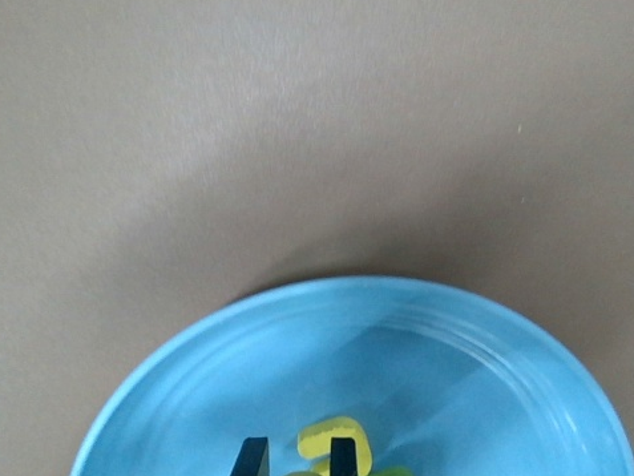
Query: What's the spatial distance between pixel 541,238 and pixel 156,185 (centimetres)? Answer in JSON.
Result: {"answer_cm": 13.4}
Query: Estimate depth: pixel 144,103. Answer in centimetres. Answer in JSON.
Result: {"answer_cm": 17.0}
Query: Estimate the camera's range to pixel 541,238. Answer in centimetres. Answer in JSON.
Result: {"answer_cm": 18.1}
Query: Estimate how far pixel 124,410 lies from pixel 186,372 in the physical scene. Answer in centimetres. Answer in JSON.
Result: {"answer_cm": 2.2}
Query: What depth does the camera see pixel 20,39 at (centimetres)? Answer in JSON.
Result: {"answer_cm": 16.7}
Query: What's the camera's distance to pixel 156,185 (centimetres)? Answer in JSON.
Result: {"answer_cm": 17.4}
